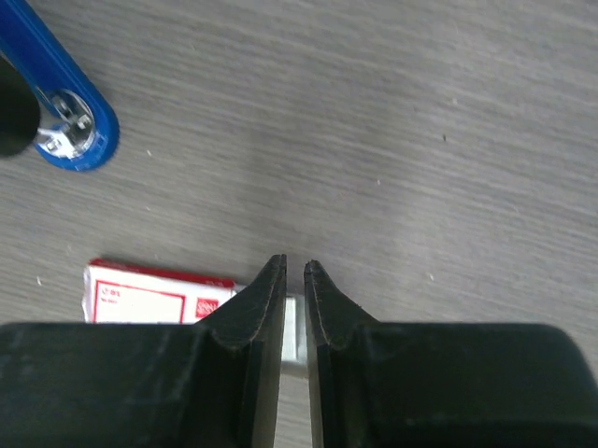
**What depth would a depth sensor at the camera report for the spot at pixel (x=113, y=315)?**
The spot at pixel (x=113, y=315) sits about 16.8 centimetres away.

**Report the point-to-point distance between the spot at pixel (x=327, y=242) and the spot at pixel (x=548, y=66).**
Somewhere around 12.6 centimetres.

**Next, the distance between the spot at pixel (x=76, y=148) and the spot at pixel (x=113, y=315).**
The distance is about 7.7 centimetres.

**the camera and the spot at pixel (x=170, y=200) more than 30 centimetres apart? Yes or no?**
no

**So how far is the spot at pixel (x=170, y=200) from the spot at pixel (x=234, y=74)?**
Around 6.5 centimetres, point to point.

